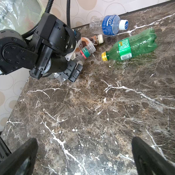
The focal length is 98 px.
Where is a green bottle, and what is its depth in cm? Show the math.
Pixel: (134, 44)
Endpoints: (125, 38), (133, 57)
Span in pixels = sqrt((133 - 125)^2 + (57 - 38)^2) = 21 px
Physical span: about 6.0 cm
Distance from the camera = focal length * physical span / span in pixels = 98 * 6.0 / 21 = 28.0 cm
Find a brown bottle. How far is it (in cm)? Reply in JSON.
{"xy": [93, 39], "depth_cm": 41.0}
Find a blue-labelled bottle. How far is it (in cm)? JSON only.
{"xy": [109, 25], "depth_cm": 36.7}
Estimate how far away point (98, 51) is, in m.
0.423
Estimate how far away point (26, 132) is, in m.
0.472
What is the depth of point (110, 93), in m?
0.323
